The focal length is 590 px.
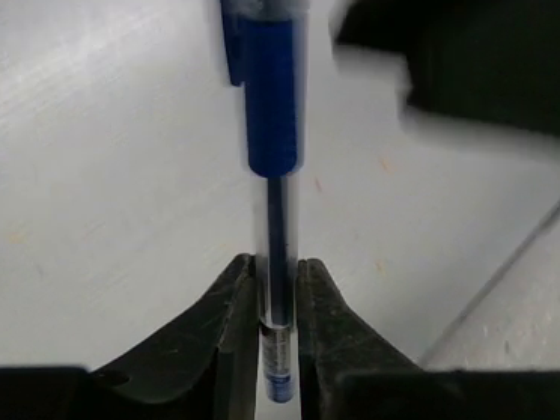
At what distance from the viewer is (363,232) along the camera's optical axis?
0.386 meters

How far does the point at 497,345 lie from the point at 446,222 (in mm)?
97

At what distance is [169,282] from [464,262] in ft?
0.706

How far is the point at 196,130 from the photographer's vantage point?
0.346m

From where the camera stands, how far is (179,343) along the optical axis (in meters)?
0.090

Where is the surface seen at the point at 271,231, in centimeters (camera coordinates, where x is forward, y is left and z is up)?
(12.1, 0.2, -0.4)

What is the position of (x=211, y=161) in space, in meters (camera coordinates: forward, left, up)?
(0.347, 0.040, 0.028)

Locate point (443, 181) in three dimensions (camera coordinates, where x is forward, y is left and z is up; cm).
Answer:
(42.3, -11.9, 2.1)

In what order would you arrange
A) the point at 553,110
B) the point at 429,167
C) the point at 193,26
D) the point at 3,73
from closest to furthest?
the point at 553,110 → the point at 3,73 → the point at 193,26 → the point at 429,167

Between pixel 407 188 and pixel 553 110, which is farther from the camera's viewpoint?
pixel 407 188

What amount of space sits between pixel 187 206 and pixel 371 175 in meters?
0.130

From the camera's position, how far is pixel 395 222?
1.306 feet

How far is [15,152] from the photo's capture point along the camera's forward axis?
302mm

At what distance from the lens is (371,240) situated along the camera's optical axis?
1.273ft

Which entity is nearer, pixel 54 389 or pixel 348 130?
pixel 54 389

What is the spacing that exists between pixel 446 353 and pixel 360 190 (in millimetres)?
126

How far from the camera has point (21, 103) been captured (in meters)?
0.306

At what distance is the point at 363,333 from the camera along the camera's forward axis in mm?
93

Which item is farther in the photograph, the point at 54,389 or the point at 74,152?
the point at 74,152

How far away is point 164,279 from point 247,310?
21.8 centimetres

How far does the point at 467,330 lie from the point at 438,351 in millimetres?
30

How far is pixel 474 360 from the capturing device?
40.8 centimetres

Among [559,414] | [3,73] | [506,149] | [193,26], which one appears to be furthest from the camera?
[506,149]
